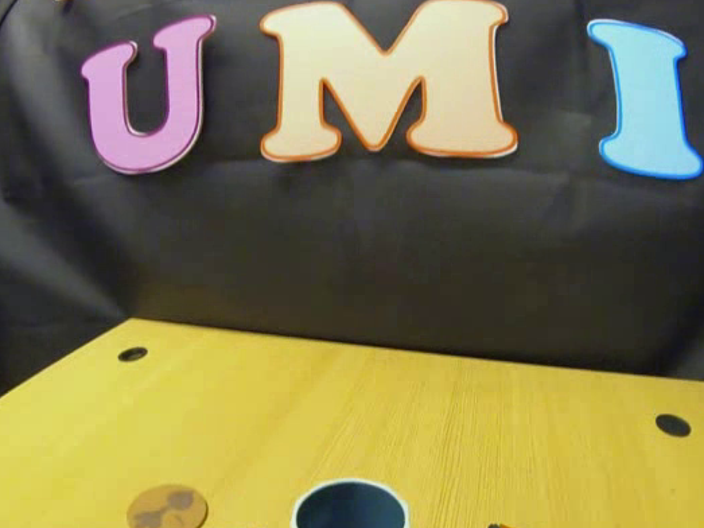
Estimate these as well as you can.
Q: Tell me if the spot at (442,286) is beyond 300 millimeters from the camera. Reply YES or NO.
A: YES
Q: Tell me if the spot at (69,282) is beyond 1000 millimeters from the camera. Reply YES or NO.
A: NO
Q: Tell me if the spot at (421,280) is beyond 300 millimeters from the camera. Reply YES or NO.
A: YES
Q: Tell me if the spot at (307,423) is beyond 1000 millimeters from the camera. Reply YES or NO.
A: NO
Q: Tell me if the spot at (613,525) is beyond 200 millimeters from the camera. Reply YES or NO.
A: YES
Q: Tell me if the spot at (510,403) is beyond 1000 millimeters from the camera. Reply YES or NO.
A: NO
